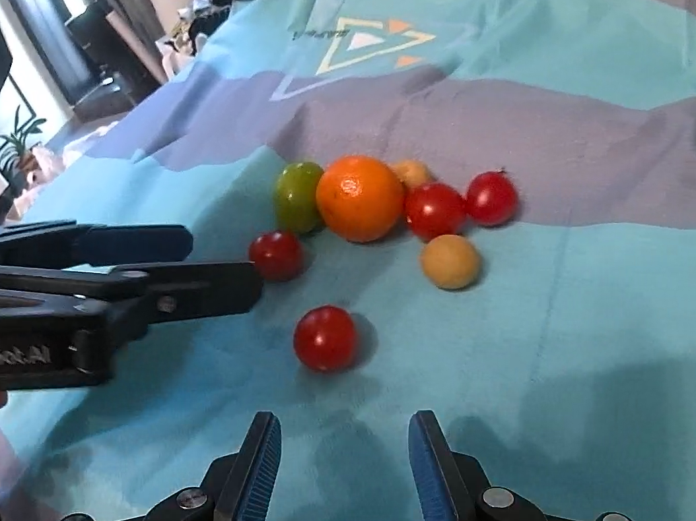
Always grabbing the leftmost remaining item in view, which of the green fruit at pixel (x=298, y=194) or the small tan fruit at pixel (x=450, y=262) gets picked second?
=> The small tan fruit.
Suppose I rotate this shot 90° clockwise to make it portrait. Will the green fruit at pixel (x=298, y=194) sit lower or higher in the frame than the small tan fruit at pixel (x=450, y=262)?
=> Higher.
